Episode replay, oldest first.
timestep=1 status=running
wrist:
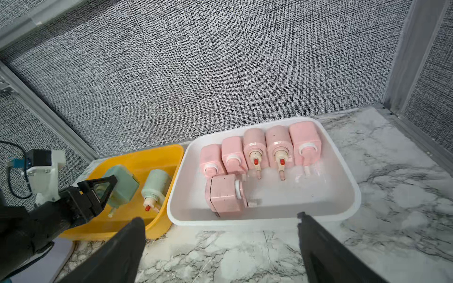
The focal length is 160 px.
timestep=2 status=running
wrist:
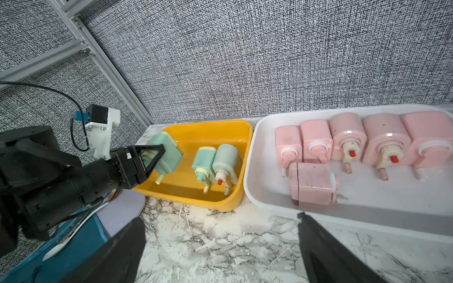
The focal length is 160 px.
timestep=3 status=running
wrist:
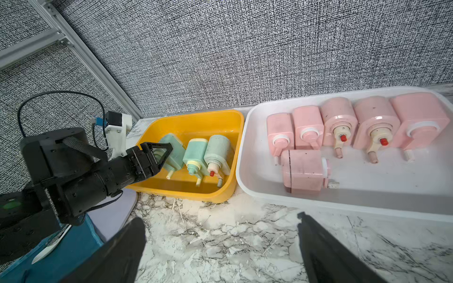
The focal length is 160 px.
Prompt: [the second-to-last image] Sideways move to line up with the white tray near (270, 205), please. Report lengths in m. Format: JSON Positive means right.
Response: {"right_m": 0.087}

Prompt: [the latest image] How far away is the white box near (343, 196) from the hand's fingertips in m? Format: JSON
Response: {"value_m": 0.310}

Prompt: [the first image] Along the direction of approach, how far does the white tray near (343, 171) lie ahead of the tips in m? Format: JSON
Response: {"value_m": 0.163}

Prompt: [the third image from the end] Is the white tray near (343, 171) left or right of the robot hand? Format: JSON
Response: {"value": "right"}

